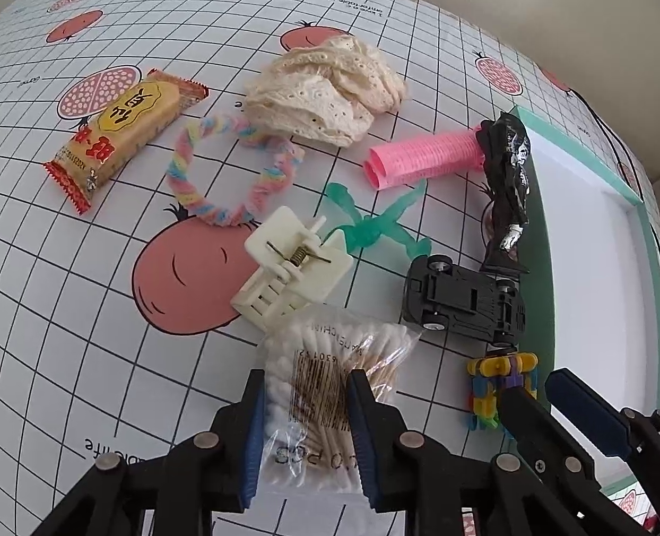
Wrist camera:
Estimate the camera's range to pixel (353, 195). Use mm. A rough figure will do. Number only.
183
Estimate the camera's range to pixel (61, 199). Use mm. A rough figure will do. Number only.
146
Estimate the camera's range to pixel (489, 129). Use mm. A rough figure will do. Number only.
176
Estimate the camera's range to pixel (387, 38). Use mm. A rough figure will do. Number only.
255
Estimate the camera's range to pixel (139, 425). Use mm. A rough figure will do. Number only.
121
